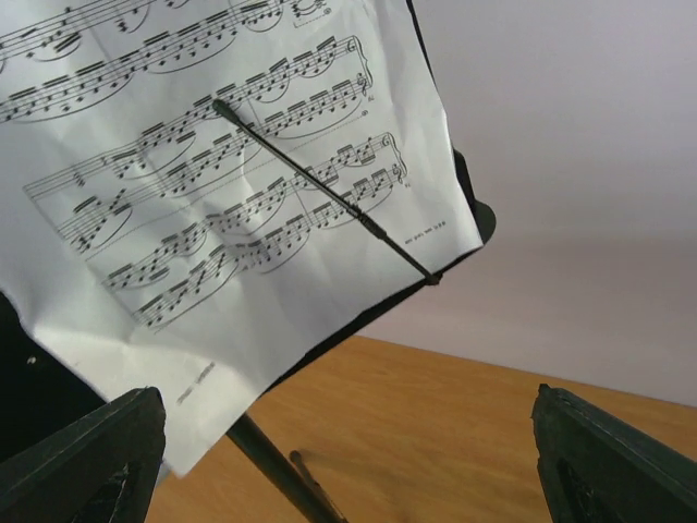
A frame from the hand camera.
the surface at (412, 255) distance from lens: 0.215 metres
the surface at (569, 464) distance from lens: 0.080 metres
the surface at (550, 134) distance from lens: 0.407 metres
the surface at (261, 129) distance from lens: 0.193 metres
